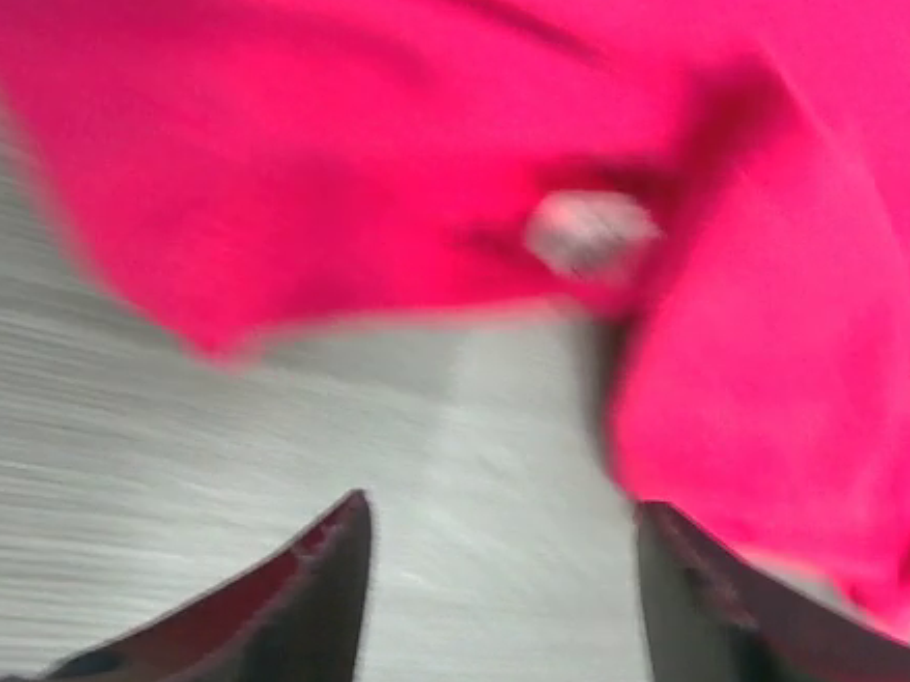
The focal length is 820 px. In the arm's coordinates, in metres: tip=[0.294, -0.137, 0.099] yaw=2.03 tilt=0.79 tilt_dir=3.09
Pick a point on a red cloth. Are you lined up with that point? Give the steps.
Red cloth: at (906, 158)
Spot straight below the gripper: (376, 420)
Offset right in the picture: about 0.172 m
Offset up in the picture: about 0.075 m
Picture right, in the arm's axes = (cos(yaw), sin(yaw)) = (cos(2.03), sin(2.03)) = (-0.443, 0.896)
Picture up, in the arm's axes = (-sin(yaw), cos(yaw)) = (-0.896, -0.443)
Move = offset right * picture right + offset up * picture up = 0.172 * (-0.443, 0.896) + 0.075 * (-0.896, -0.443) = (-0.143, 0.121) m
Target = tip + move = (0.294, -0.137) + (-0.143, 0.121) = (0.151, -0.016) m
Length of the move = sqrt((-0.143)^2 + 0.121^2) = 0.187 m
Lined up (within 0.02 m)? 0.187 >= 0.02, so no
